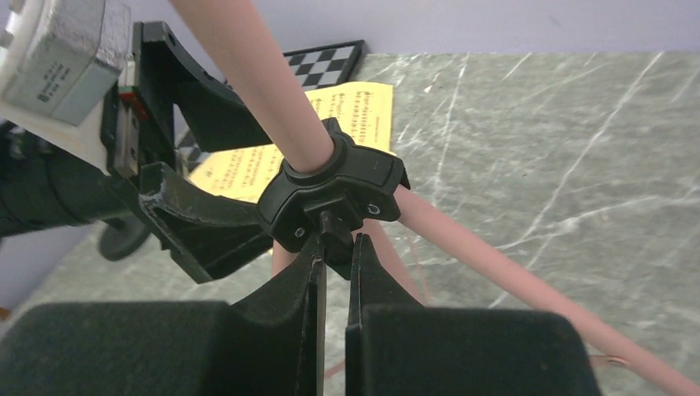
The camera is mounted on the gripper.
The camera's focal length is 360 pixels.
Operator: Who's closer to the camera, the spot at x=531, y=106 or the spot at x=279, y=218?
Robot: Out of the spot at x=531, y=106 and the spot at x=279, y=218, closest to the camera is the spot at x=279, y=218.
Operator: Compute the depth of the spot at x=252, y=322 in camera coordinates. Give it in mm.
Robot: The spot at x=252, y=322 lies at roughly 38 millimeters from the camera.
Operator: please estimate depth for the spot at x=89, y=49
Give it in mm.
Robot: The depth of the spot at x=89, y=49 is 123 millimeters.
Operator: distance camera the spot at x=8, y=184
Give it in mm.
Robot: From where the picture was taken, the spot at x=8, y=184 is about 180 millimeters away.
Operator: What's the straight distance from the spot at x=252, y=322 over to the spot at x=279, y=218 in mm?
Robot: The straight-line distance between the spot at x=252, y=322 and the spot at x=279, y=218 is 107 millimeters.
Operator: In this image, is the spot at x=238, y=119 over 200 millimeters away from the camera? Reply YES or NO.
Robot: YES
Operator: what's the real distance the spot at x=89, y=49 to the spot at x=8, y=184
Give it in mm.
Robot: Going straight from the spot at x=89, y=49 to the spot at x=8, y=184 covers 111 millimeters.
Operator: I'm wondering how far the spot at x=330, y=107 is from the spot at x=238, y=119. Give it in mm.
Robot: The Euclidean distance from the spot at x=238, y=119 to the spot at x=330, y=107 measures 328 millimeters.
